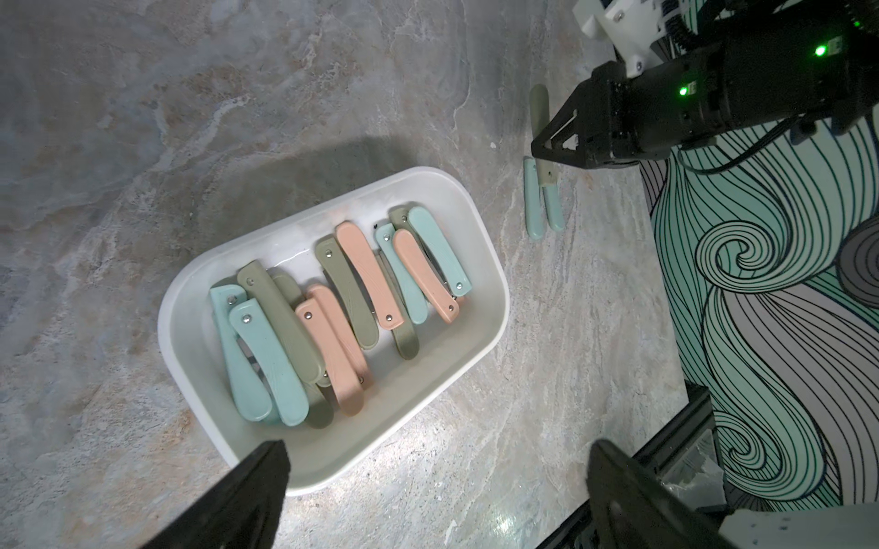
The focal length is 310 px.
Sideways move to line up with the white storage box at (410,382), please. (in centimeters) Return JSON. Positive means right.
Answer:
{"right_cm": -2.0}
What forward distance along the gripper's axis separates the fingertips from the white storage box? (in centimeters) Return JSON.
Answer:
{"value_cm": 13.7}
